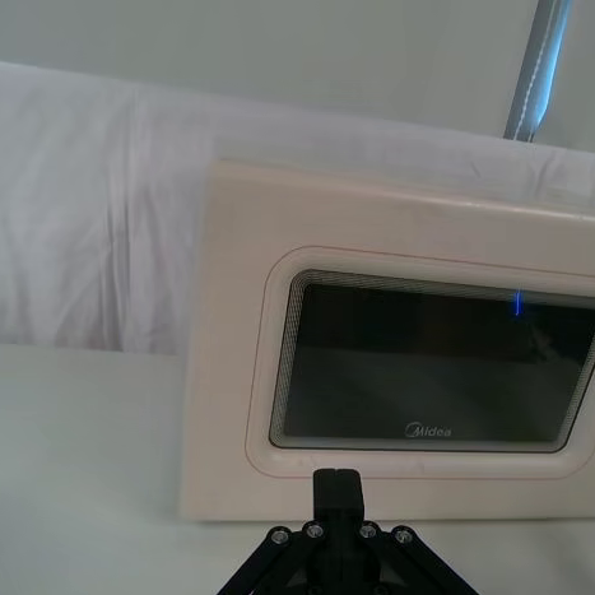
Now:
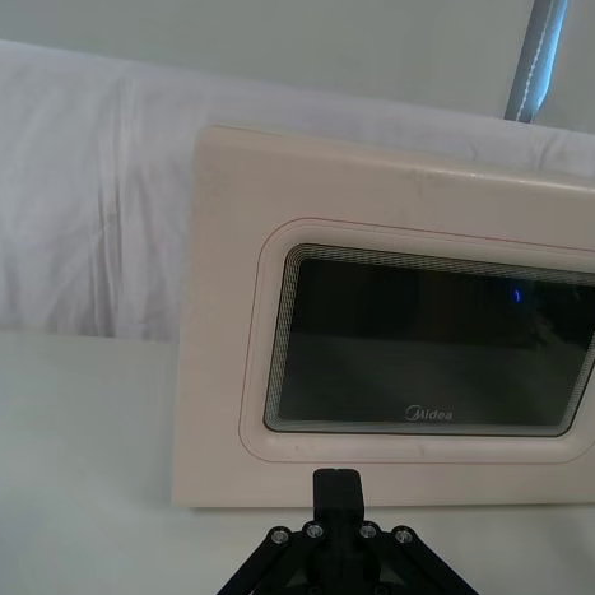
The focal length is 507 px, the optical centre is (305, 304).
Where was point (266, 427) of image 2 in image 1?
[271, 443]
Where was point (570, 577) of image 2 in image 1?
[566, 591]
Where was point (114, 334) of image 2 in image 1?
[121, 347]
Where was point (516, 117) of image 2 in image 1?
[515, 133]
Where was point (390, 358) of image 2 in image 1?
[391, 377]
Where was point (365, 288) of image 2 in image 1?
[367, 311]
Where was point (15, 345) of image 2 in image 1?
[26, 359]
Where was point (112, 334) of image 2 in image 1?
[120, 347]
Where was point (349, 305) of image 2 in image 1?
[352, 327]
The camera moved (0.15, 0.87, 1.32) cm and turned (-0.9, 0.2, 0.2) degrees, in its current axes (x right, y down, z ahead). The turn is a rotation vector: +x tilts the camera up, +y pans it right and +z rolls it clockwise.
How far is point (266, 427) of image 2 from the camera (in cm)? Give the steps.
Same point in image 1: (271, 443)
Lens distortion: small
Without the rotation = (271, 443) rotated by (0.9, -0.2, -0.2) degrees = (270, 435)
Shift in y = 435 - 427 = 8 px, too small to triangulate
Depth ≈ 31.9 cm
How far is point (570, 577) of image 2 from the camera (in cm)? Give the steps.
Same point in image 1: (566, 591)
Lens distortion: small
Without the rotation = (566, 591) rotated by (0.9, -0.2, -0.2) degrees = (562, 579)
Shift in x = 562 - 570 = -8 px, too small to triangulate
Depth ≈ 33.8 cm
